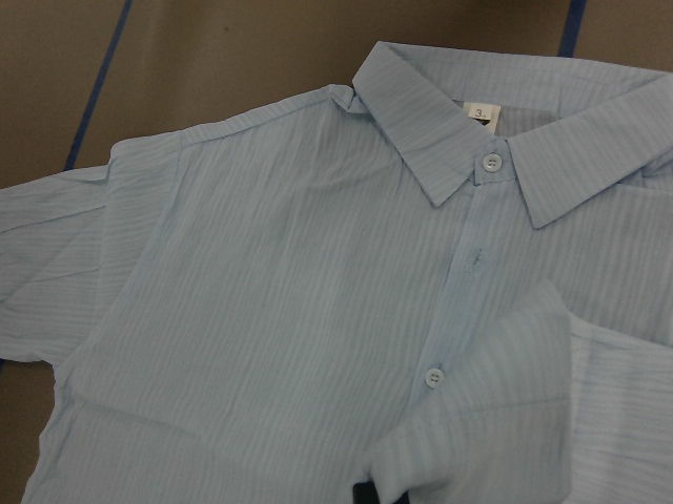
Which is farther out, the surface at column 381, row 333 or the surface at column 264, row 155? surface at column 264, row 155
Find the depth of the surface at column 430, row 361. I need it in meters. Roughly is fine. 0.31
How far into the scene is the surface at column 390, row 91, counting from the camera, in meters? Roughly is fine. 0.36
